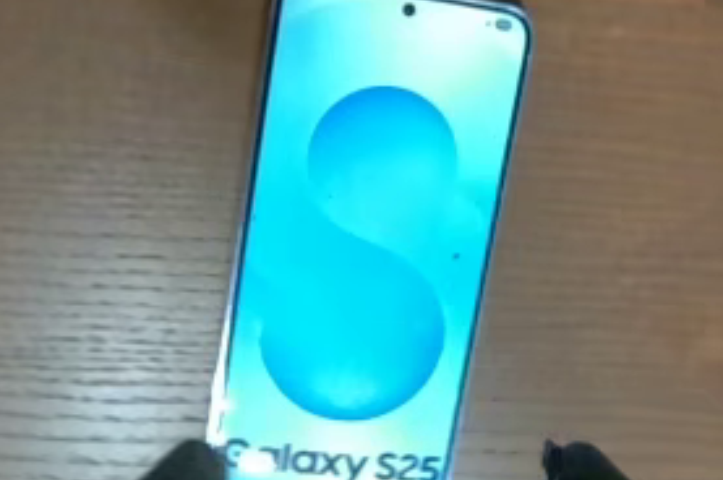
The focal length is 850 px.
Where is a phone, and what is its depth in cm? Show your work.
Pixel: (398, 50)
Edge pixels: (244, 222), (489, 259)
Size in pixels = sqrt((489 - 244)**2 + (259 - 222)**2) = 248 px
Physical size ~ 6.8 cm
Depth = focal length * physical size / size in pixels = 850 * 6.8 / 248 = 23.3 cm
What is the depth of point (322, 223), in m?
0.225
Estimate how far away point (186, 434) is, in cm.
23.9
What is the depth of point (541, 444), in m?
0.260
